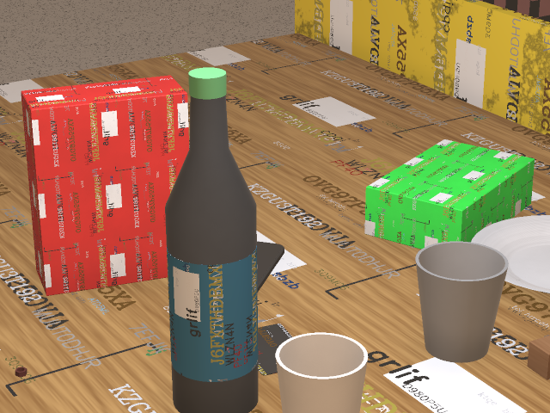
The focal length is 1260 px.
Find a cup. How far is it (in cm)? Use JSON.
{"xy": [459, 302], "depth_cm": 114.2}
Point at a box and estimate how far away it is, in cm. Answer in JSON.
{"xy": [103, 179], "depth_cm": 127.7}
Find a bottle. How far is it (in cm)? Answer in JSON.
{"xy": [211, 264], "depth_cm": 102.8}
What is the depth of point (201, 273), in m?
1.031
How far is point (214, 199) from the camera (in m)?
1.014
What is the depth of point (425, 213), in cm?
138.7
